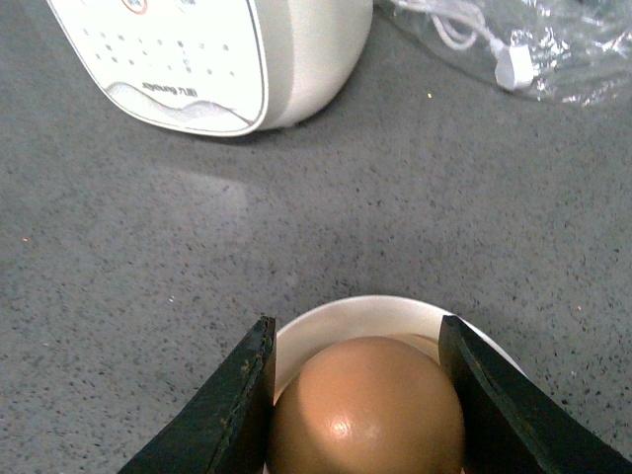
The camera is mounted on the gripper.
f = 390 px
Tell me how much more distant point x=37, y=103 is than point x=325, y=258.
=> 13.4 cm
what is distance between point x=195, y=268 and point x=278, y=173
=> 9.4 cm
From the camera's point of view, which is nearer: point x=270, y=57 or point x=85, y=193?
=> Point x=270, y=57
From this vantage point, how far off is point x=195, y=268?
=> 24.5 cm
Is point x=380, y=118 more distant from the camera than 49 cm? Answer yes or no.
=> No
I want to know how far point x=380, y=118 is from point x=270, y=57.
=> 11.7 cm
